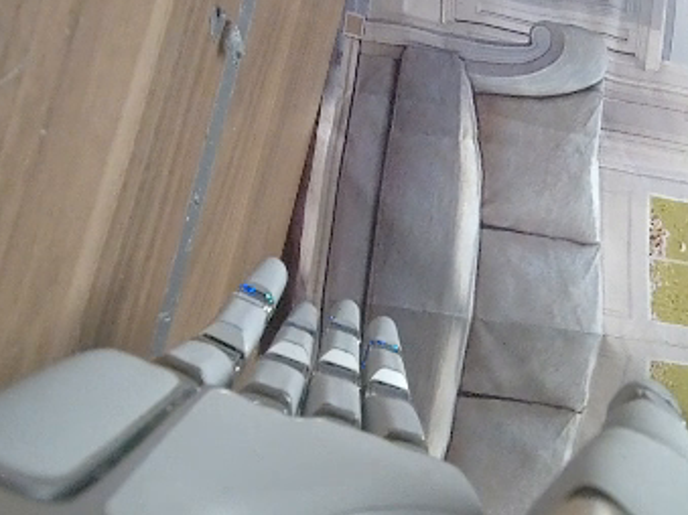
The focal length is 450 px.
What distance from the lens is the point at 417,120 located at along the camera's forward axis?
21.87 inches

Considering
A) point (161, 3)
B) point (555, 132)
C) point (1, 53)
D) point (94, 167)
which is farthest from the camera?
point (555, 132)

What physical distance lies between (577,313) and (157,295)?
0.42 m

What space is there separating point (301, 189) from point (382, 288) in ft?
0.46

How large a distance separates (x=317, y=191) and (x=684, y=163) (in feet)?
1.51

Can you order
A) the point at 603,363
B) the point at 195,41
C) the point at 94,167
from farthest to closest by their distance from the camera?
the point at 603,363
the point at 195,41
the point at 94,167

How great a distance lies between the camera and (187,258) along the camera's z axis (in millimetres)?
285

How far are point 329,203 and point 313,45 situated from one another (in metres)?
0.15

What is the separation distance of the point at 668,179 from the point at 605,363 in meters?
0.24

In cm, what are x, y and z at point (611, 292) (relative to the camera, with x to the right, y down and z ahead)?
(30.8, 3.7, 47.5)

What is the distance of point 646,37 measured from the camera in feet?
1.81

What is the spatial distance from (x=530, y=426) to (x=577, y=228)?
0.23 meters

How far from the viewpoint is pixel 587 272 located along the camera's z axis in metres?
0.48

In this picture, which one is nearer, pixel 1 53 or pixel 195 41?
pixel 1 53

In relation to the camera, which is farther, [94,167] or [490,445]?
[490,445]

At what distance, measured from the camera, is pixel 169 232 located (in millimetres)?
258

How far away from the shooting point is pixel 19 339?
0.556 feet

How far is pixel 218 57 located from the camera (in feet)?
0.90

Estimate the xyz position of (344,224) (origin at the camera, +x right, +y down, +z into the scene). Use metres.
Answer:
(0.004, -0.033, 0.527)

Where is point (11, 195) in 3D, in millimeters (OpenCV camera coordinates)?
(-97, -15, 156)

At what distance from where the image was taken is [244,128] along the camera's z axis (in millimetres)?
335

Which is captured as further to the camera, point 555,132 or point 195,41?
point 555,132

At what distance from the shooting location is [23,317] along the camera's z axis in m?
0.17
